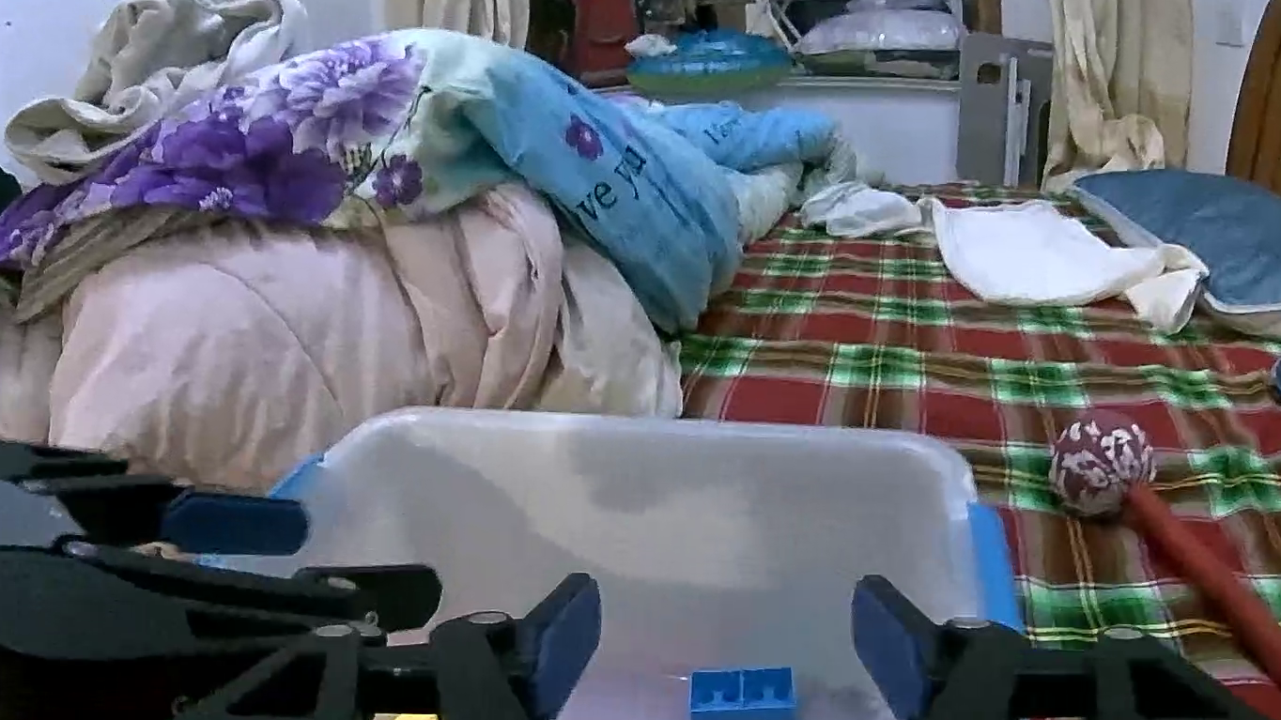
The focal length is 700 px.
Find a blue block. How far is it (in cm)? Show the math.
Location: (742, 700)
Opposite edges: (687, 704), (797, 698)
Size in the image = sqrt((797 - 687)**2 + (704 - 698)**2) = 110 px
Physical size ~ 5.0 cm
Distance from the camera = focal length * physical size / size in the image = 700 * 5.0 / 110 = 31.8 cm
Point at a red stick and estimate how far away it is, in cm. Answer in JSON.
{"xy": [1235, 602], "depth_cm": 32.0}
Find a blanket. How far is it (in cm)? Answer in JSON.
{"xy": [925, 358], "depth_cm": 64.8}
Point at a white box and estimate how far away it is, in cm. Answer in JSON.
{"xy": [643, 489], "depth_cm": 30.4}
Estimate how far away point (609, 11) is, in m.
2.040
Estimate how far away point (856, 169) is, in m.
1.259
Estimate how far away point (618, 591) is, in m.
0.332
